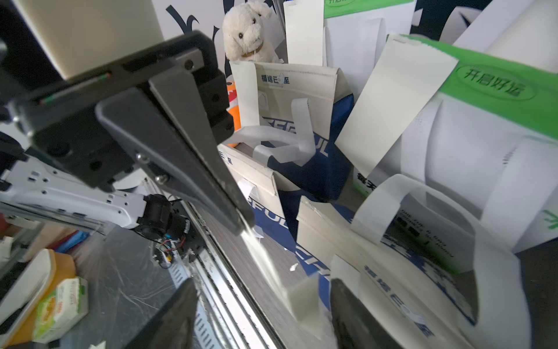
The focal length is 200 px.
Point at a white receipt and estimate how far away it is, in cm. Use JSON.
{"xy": [413, 68], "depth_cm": 19.0}
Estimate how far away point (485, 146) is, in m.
0.17
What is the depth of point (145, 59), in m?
0.10
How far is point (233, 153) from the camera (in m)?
0.24
